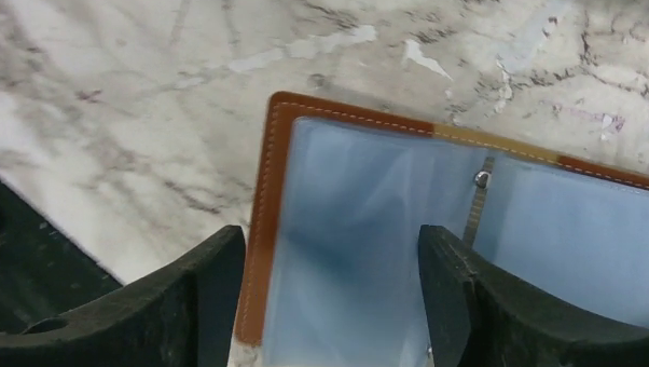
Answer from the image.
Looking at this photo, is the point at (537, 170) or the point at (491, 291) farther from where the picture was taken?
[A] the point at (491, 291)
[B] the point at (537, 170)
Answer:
B
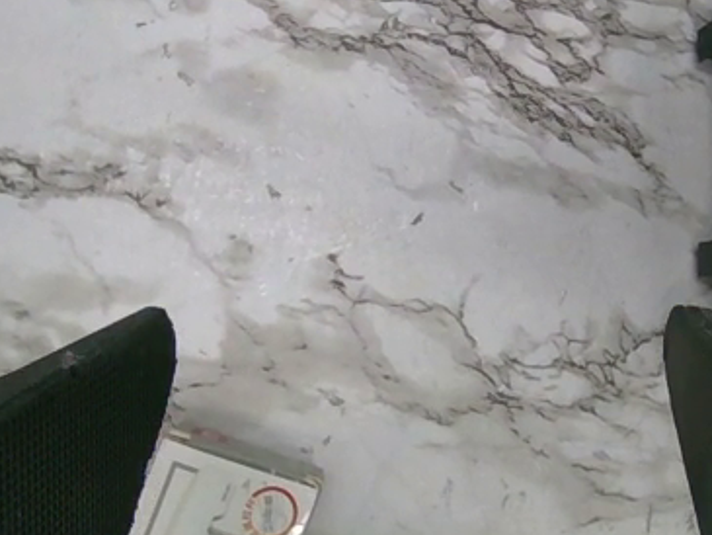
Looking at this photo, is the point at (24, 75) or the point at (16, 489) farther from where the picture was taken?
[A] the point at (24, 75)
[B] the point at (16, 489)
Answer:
A
